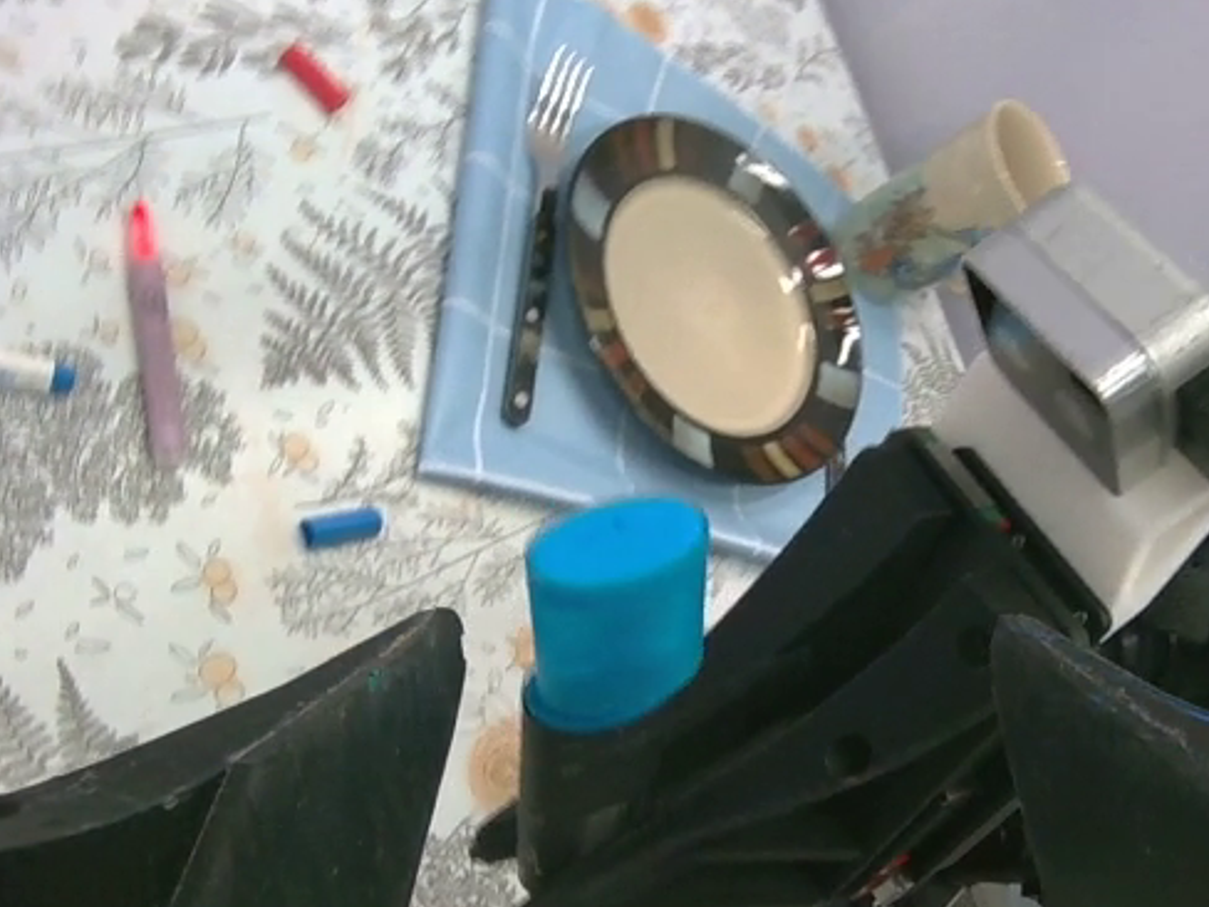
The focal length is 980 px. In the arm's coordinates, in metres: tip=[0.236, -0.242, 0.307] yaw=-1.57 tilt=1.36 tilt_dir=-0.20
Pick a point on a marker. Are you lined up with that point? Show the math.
Marker: pixel (144, 273)
Where the gripper would land if lowered vertically: (180, 792)
Error right in the picture ~ -0.056 m
Error up in the picture ~ 0.185 m
Picture right, in the arm's axes = (cos(yaw), sin(yaw)) = (cos(-1.57), sin(-1.57)) = (0.001, -1.000)
Picture up, in the arm's axes = (-sin(yaw), cos(yaw)) = (1.000, 0.001)
Move = error right * picture right + error up * picture up = -0.056 * (0.001, -1.000) + 0.185 * (1.000, 0.001) = (0.185, 0.056) m
Target = tip + move = (0.236, -0.242) + (0.185, 0.056) = (0.421, -0.186) m
Length of the move = sqrt(0.185**2 + 0.056**2) = 0.193 m
Lined up (within 0.02 m)? 0.193 >= 0.02, so no
